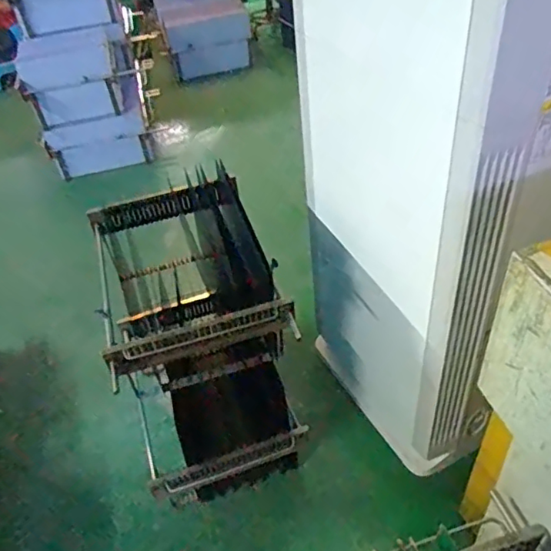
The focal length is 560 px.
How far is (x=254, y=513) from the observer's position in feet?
5.295

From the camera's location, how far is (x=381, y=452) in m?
1.648

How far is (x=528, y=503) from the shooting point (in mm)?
788

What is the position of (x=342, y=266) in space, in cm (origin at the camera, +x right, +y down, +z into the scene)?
(19.4, -2.6, 162.7)

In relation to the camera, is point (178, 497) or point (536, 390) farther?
point (178, 497)

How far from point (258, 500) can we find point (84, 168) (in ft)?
6.149

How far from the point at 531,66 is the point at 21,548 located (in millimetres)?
1647

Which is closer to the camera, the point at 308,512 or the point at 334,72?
the point at 334,72

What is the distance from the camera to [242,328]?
1.257m

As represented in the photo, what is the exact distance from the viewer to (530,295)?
639 mm

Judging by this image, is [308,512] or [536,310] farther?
[308,512]

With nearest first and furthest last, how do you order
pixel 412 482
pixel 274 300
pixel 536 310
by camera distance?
pixel 536 310 → pixel 274 300 → pixel 412 482

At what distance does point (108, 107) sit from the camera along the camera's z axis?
8.905 feet

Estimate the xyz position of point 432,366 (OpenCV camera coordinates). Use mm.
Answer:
(356, 206, 1265)

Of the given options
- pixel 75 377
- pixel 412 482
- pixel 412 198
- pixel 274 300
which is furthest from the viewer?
pixel 75 377

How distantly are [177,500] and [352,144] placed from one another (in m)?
1.093

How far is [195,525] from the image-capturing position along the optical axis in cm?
158.5

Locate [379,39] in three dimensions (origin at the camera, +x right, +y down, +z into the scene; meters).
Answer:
(0.232, -0.529, 1.253)

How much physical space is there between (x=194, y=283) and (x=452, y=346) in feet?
2.885

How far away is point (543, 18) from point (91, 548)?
1.595 m

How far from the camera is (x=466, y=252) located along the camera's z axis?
1.034m

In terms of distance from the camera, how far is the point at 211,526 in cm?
159.3

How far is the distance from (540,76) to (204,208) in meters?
1.059
